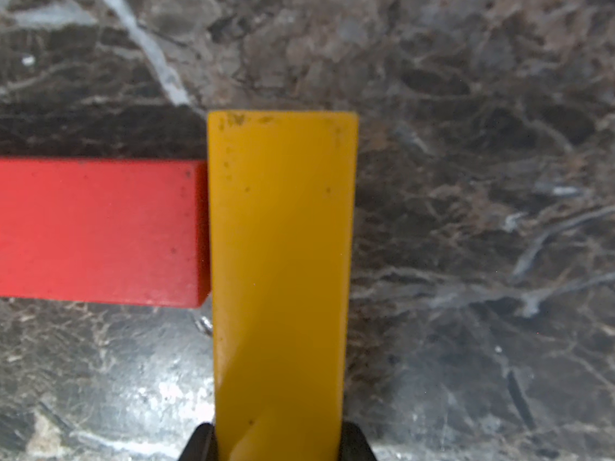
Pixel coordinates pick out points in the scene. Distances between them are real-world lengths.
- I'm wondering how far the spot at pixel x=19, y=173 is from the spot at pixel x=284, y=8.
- 6.6 cm.
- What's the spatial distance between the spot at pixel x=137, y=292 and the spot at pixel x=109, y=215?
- 1.7 cm.
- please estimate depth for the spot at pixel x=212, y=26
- 8.0 cm.
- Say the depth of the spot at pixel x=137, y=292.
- 7.8 cm.
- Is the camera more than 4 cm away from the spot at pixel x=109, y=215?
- Yes.
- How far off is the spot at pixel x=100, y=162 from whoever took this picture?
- 7.2 cm.
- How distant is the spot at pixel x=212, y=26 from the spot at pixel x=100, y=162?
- 3.7 cm.
